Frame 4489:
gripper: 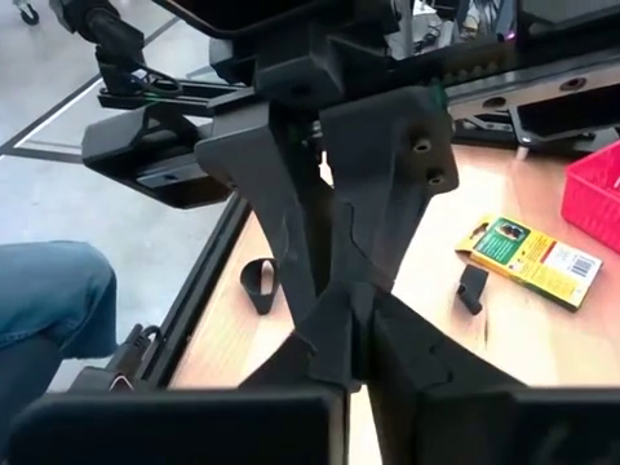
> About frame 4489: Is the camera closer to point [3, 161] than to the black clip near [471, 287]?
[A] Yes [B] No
[B] No
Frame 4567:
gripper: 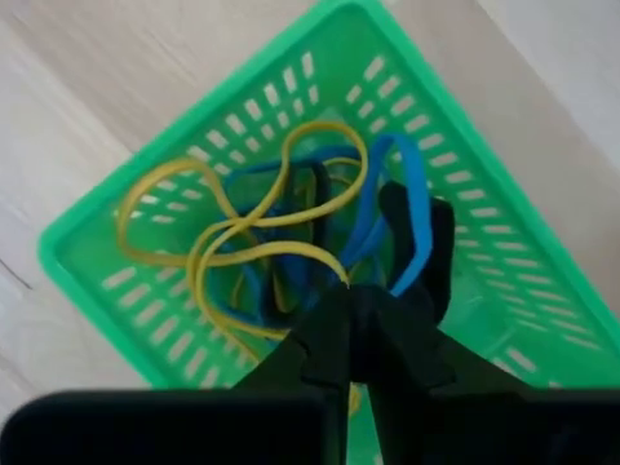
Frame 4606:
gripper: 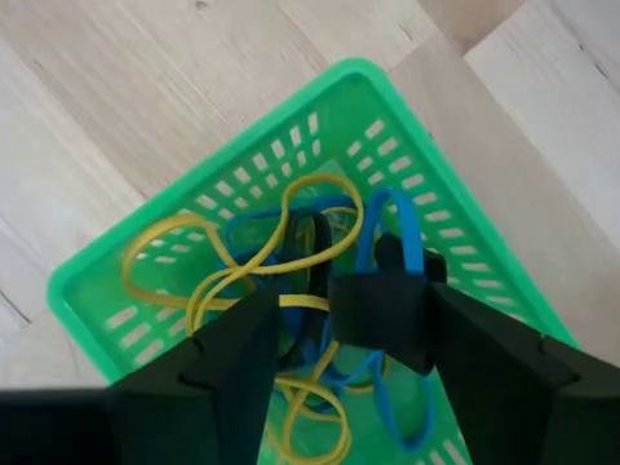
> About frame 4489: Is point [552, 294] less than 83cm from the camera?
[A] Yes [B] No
[A] Yes
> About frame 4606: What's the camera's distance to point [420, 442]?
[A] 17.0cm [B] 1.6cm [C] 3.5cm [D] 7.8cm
[A] 17.0cm
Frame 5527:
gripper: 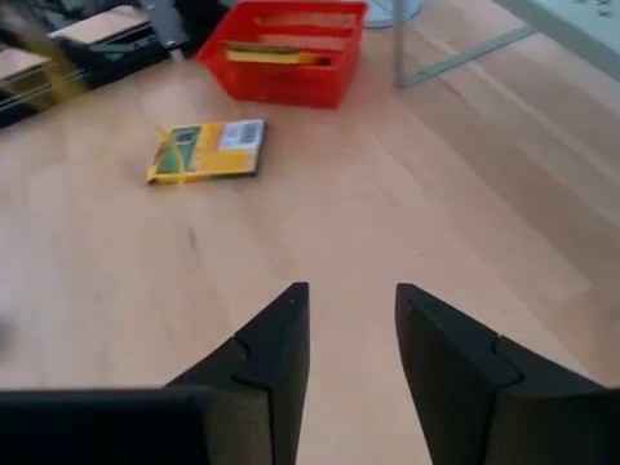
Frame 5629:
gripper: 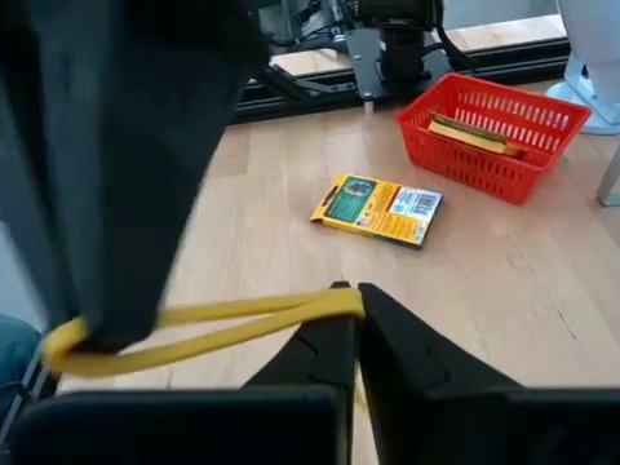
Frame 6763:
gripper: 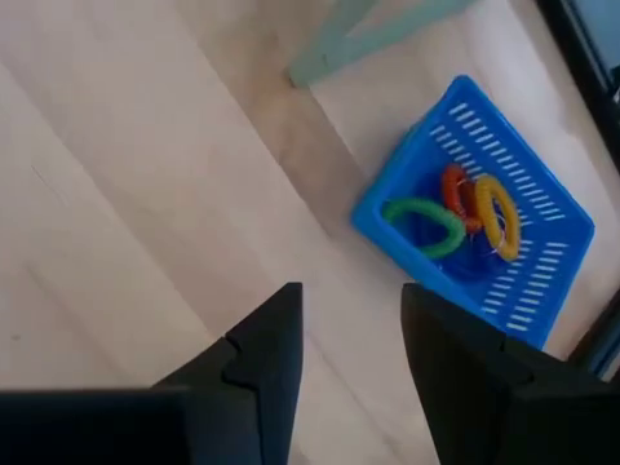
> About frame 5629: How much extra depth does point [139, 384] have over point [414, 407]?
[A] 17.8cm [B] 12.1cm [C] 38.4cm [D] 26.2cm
[D] 26.2cm
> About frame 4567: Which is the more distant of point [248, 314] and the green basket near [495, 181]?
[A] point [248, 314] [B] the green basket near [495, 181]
[A] point [248, 314]
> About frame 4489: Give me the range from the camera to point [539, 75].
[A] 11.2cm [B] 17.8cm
[A] 11.2cm
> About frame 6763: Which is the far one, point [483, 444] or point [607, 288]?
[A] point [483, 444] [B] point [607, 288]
[B] point [607, 288]
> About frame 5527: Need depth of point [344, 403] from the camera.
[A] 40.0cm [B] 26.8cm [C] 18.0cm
[B] 26.8cm
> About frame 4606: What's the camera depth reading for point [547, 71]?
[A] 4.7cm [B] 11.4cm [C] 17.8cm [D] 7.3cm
[C] 17.8cm
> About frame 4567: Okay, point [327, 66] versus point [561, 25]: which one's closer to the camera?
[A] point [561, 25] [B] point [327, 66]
[B] point [327, 66]
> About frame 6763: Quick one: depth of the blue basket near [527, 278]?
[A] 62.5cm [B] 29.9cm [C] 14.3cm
[B] 29.9cm
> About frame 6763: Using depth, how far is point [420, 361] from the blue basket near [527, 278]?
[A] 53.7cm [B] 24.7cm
[B] 24.7cm
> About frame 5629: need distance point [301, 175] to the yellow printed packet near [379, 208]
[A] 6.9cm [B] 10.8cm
[B] 10.8cm
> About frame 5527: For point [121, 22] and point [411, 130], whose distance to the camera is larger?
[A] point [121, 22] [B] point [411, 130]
[A] point [121, 22]
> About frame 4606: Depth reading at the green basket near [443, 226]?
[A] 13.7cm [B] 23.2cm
[A] 13.7cm
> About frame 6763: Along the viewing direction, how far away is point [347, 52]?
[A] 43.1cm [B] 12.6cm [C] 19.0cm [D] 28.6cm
[D] 28.6cm
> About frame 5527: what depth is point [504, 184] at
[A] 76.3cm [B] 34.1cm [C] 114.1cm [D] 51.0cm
[B] 34.1cm
